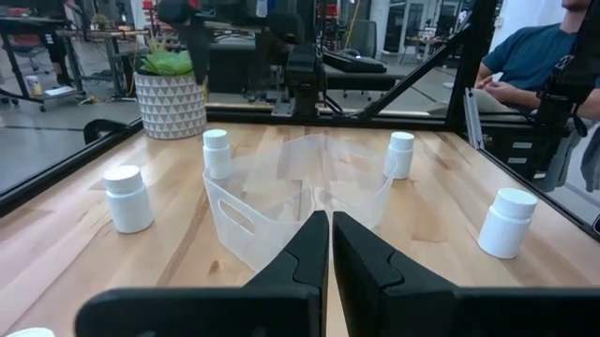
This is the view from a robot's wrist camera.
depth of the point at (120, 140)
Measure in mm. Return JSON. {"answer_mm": 618}
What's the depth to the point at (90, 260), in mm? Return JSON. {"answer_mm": 307}
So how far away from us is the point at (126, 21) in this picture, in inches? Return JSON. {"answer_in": 132.9}
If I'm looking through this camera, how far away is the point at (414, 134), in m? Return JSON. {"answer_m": 0.718}
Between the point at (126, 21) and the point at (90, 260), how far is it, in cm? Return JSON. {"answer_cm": 396.8}
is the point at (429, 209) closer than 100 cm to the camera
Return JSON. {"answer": true}
